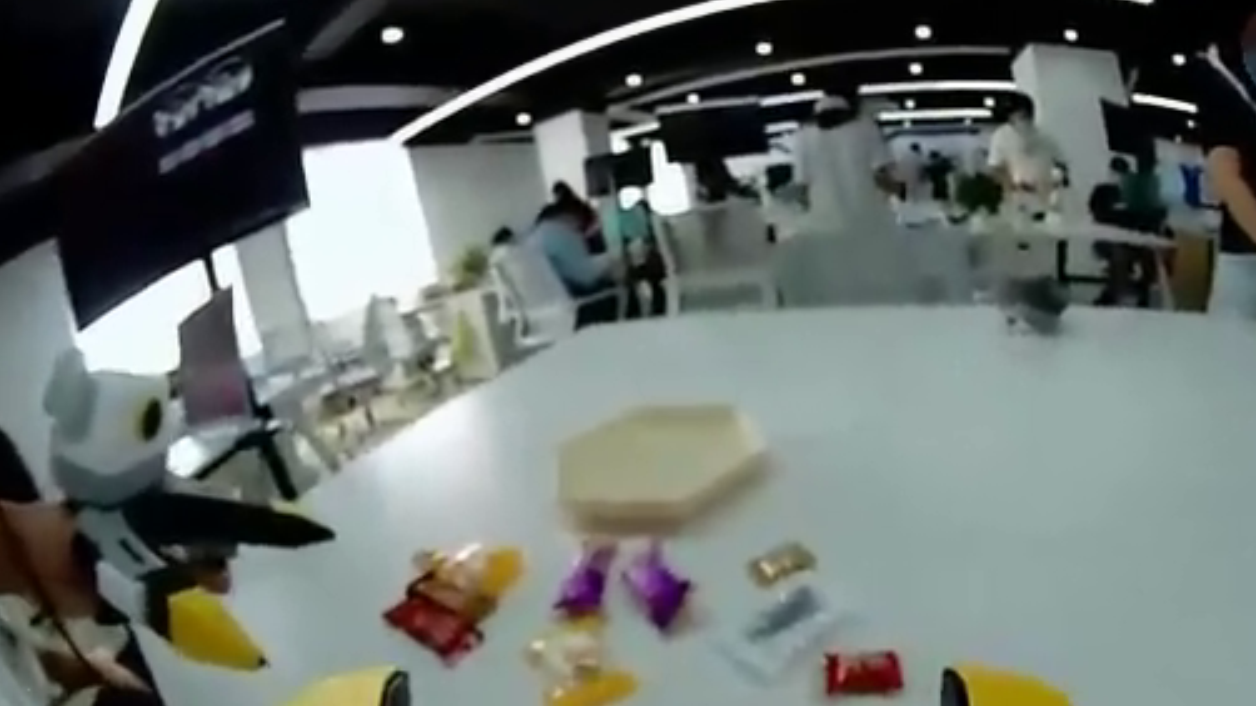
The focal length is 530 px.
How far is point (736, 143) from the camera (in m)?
2.618
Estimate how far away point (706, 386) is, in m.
0.736
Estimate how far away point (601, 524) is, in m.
0.457
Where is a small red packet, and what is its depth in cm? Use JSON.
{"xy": [849, 672], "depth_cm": 25.1}
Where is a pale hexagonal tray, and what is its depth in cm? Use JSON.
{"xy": [654, 466], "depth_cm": 52.8}
